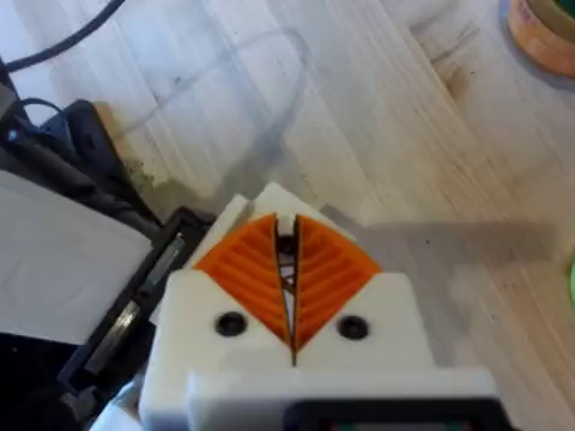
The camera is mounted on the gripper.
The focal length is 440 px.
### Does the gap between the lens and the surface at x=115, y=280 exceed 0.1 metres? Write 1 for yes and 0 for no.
1

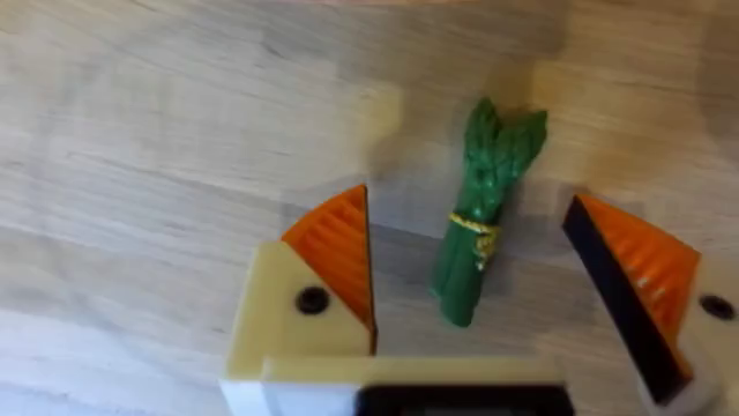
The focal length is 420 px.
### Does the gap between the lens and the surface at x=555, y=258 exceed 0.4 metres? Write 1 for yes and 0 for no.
0

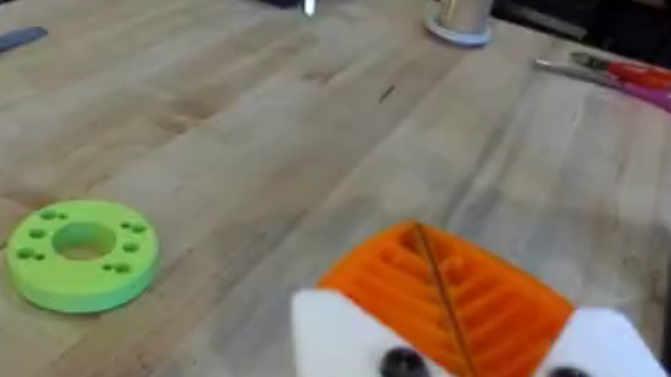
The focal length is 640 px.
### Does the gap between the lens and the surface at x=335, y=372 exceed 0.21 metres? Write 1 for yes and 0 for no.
0

